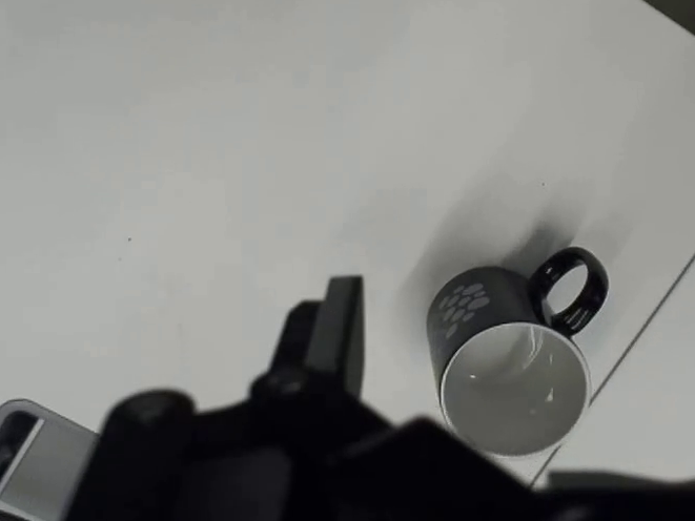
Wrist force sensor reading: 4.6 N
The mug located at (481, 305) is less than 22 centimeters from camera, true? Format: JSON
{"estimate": false}
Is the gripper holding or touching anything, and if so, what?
The gripper doesn't appear to be holding or touching anything.
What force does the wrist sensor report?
4.6 N
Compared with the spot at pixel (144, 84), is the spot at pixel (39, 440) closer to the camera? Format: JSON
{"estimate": false}
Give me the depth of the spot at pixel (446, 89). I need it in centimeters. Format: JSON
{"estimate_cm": 46.7}
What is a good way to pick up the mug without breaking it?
Grip it gently by the handle or the rim and lift it slowly so it doesn't slip or get knocked.
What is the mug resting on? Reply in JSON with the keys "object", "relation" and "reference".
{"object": "mug", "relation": "on", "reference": "white surface"}
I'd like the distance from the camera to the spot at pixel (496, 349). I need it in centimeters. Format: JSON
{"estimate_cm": 51.1}
